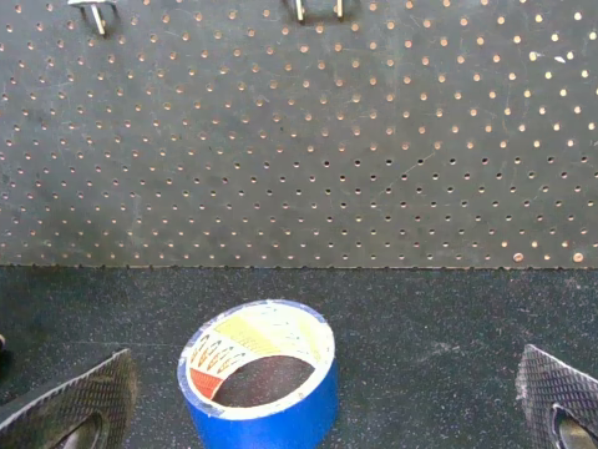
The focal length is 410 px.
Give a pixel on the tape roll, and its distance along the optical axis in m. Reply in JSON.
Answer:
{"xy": [258, 367], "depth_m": 0.296}

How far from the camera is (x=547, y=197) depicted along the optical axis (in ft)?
1.05

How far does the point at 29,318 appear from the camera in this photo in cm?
36.7

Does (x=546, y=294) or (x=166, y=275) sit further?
(x=166, y=275)

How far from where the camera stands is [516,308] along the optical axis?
1.026ft

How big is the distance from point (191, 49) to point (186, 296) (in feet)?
0.67

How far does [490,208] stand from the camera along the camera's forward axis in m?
0.33

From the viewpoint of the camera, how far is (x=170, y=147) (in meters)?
0.36

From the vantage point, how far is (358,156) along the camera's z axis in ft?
1.09

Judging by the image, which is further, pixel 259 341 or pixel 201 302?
pixel 201 302

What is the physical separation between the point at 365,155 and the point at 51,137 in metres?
0.27

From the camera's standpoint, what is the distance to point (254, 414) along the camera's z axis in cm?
21.0

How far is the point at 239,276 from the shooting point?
389 mm

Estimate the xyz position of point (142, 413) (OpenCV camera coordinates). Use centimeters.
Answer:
(-10.2, 12.4, 27.3)

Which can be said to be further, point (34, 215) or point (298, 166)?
point (34, 215)

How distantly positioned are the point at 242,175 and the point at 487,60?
0.21m

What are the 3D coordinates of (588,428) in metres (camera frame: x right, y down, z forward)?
(0.052, 0.037, 0.069)

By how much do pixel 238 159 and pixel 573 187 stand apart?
27.5 cm
